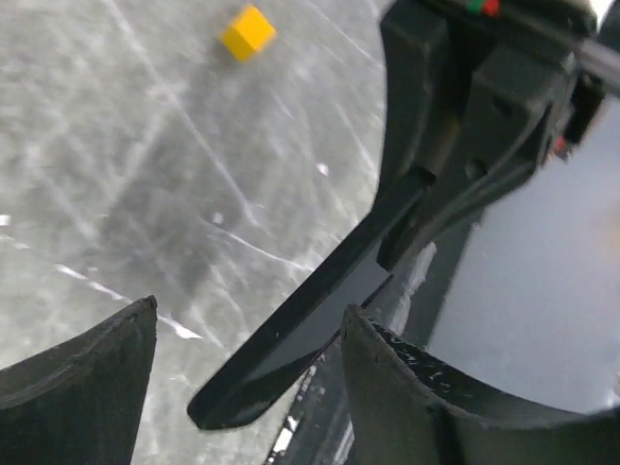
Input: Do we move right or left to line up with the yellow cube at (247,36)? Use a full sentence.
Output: To center on the yellow cube at (247,36), the arm must translate left.
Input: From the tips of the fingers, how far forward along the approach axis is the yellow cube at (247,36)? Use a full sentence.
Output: The along-axis distance from the fingertips to the yellow cube at (247,36) works out to 24.8 centimeters.
